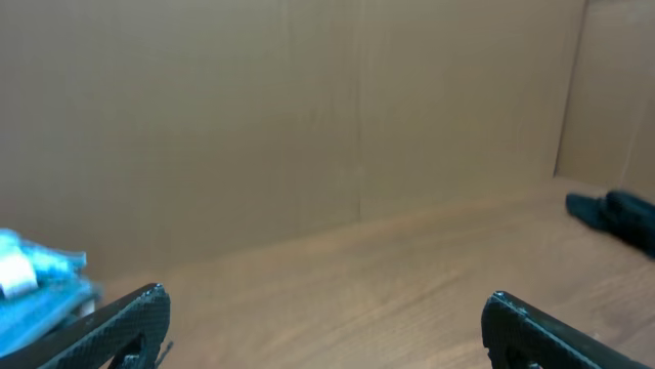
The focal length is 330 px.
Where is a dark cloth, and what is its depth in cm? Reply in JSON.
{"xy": [619, 214], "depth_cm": 63.7}
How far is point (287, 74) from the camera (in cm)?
59.0
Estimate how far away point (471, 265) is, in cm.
57.0
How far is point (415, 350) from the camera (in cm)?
40.6
